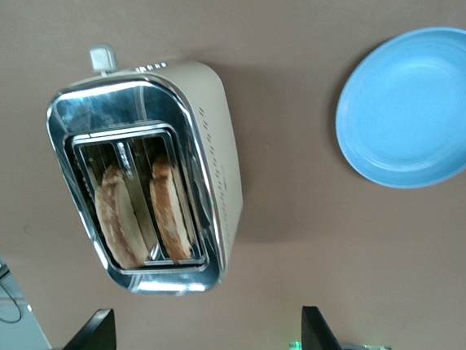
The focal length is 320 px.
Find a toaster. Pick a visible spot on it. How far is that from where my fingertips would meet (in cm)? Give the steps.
Where the fingertips would meet: at (210, 314), depth ≈ 16.4 cm
Toaster: at (124, 120), depth ≈ 28.6 cm
Forward = object depth − fingertip depth = 28.6 − 16.4 = 12.2 cm
Right of the fingertips ≈ -8.6 cm
Down from the fingertips ≈ -13.0 cm
Straight-line distance = √(forward² + right² + down²) = √(12.2² + (-8.6)² + (-13.0)²) = 19.8 cm
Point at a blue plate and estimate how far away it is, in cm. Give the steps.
Position in the image: (413, 106)
Opposite edges: (412, 31), (412, 187)
Size in pixels = 187 − 31 = 156 px
Real size ≈ 20.0 cm
Distance = focal length × real size ÷ size in pixels = 320 × 20.0 ÷ 156 = 41.0 cm
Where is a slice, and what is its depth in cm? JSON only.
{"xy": [116, 218], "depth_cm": 29.0}
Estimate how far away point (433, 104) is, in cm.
40.0
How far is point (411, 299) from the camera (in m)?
0.550
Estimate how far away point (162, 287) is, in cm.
37.4
